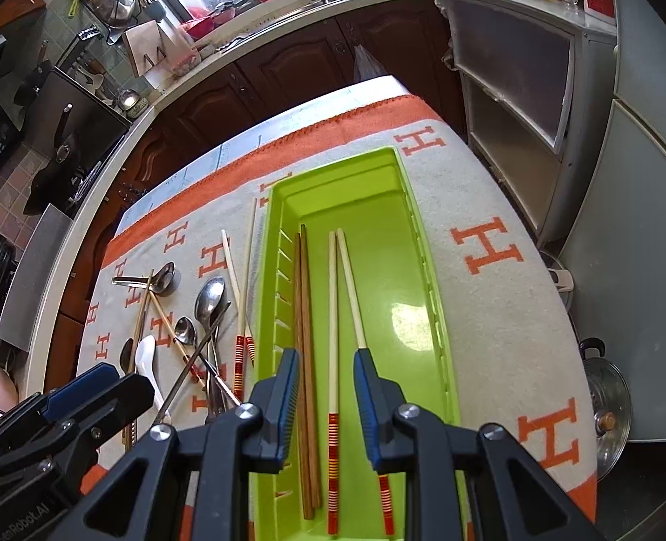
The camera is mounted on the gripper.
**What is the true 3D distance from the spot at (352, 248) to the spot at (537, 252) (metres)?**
0.157 m.

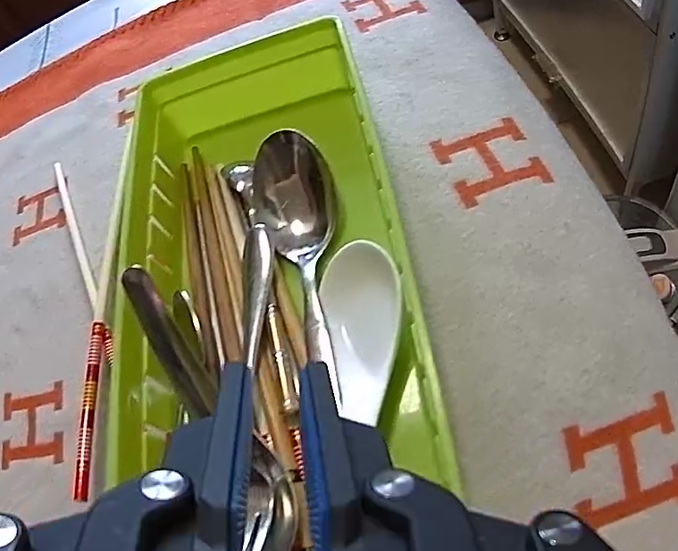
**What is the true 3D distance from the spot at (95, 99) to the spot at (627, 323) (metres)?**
0.374 m.

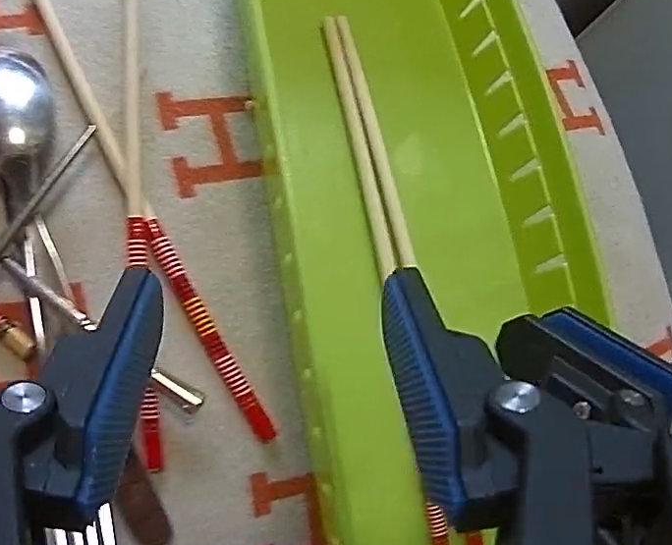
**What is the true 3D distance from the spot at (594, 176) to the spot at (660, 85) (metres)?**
0.450 m.

